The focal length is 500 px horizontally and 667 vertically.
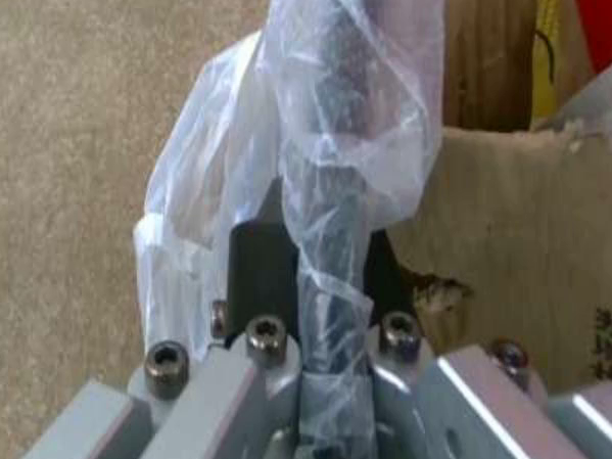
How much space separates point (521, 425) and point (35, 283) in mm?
360

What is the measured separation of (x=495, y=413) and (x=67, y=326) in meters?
0.34

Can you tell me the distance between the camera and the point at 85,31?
430 mm

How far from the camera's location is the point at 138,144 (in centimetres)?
40.6

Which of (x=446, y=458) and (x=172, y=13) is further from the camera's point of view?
(x=172, y=13)

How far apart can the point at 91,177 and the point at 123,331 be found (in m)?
0.10

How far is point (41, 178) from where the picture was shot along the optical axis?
1.240 ft

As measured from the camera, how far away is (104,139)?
40.1 centimetres

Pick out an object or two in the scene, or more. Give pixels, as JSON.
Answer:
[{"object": "crinkly liner bag", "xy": [334, 80]}]

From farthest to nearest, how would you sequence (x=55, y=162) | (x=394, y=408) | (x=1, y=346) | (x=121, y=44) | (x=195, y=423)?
(x=121, y=44) → (x=55, y=162) → (x=1, y=346) → (x=394, y=408) → (x=195, y=423)

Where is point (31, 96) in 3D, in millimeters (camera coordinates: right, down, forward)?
(-232, -85, 398)

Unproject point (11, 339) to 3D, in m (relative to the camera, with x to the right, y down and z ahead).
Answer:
(-0.210, 0.060, 0.338)

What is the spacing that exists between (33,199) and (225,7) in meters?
0.22

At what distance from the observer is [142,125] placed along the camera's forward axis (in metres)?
0.41

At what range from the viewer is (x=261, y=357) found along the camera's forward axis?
0.10m

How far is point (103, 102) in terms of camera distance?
411 mm

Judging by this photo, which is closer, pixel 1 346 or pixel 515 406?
pixel 515 406

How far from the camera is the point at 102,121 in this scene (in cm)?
40.6
